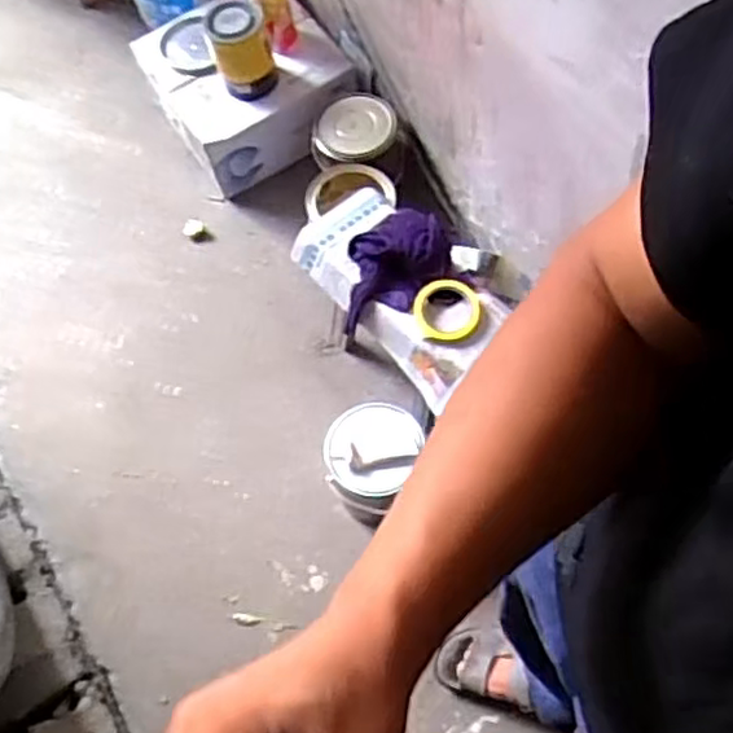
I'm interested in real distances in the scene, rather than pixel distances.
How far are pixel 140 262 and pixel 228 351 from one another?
0.266m

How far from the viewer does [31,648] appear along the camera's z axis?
1366 millimetres

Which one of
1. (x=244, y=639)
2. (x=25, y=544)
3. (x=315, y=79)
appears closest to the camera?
(x=244, y=639)

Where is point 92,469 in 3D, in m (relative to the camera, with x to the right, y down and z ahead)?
(-0.473, 0.179, 1.451)

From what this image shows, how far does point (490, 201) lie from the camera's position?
1431 mm

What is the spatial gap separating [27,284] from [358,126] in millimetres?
713

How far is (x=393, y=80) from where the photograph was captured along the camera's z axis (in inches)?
58.26

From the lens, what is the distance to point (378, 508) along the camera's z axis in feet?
4.093

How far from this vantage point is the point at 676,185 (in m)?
0.310

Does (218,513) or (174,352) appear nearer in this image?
(218,513)

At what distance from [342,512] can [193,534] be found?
9.81 inches

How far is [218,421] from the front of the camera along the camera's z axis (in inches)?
57.75

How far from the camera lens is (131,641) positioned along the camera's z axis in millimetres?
1312

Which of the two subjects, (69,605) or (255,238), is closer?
(69,605)

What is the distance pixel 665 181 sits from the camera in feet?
1.043

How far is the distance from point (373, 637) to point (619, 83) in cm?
80.9

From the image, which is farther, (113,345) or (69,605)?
(113,345)

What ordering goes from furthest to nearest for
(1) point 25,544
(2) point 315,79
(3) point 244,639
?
(2) point 315,79, (1) point 25,544, (3) point 244,639

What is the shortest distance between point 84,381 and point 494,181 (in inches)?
32.12

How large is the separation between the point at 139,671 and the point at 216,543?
0.226 m

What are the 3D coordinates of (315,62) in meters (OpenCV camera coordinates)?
(-0.097, -0.583, 1.609)

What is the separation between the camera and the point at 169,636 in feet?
4.262

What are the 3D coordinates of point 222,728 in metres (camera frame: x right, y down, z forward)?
(-0.048, 0.121, 0.275)
